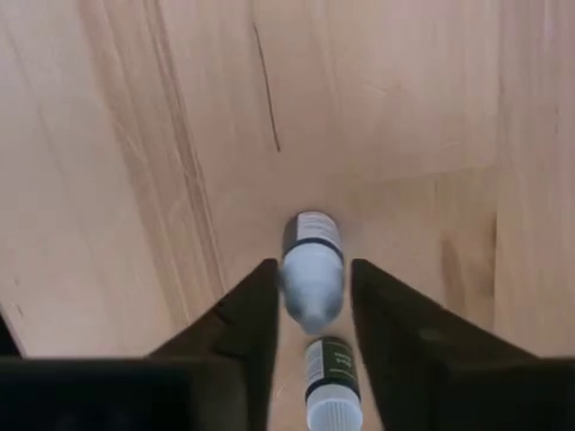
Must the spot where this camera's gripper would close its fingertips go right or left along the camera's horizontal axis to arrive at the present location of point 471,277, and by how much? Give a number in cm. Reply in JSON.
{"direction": "right", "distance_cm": 5.4}

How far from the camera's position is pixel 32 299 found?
14.3 centimetres

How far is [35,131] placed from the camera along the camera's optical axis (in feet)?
0.396

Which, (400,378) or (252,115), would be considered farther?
(252,115)

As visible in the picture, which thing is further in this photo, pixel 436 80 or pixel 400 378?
pixel 436 80

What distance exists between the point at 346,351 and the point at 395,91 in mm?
91

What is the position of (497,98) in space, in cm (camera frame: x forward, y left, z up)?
(11.3, -6.1, 3.4)

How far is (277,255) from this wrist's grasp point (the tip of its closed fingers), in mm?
28

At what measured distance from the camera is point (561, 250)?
0.129 meters

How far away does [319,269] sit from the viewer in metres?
0.096

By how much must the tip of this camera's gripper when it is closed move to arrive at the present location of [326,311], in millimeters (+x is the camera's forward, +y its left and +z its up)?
(-16, 1, -4)

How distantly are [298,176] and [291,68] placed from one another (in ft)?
0.106

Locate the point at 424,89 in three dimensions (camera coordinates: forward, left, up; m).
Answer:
(0.113, -0.040, 0.037)

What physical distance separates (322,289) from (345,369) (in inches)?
2.09

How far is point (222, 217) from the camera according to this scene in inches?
5.08

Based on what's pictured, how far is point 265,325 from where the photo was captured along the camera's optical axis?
2.85 inches

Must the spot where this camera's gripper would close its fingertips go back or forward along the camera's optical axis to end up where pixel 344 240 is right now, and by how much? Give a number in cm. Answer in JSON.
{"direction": "forward", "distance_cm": 2.1}

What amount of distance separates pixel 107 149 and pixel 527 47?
128 millimetres

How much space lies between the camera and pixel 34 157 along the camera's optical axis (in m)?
0.124

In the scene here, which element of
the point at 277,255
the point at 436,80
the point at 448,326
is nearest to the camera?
the point at 448,326

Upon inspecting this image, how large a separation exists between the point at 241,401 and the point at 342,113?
88 millimetres

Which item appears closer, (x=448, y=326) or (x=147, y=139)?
(x=448, y=326)

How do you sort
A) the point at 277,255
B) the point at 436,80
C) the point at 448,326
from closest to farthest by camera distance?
1. the point at 448,326
2. the point at 436,80
3. the point at 277,255

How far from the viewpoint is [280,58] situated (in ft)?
0.364

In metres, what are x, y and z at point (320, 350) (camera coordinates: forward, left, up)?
(0.140, -0.012, -0.049)

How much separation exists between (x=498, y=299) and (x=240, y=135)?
0.106 metres

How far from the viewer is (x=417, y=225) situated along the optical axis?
5.04 inches
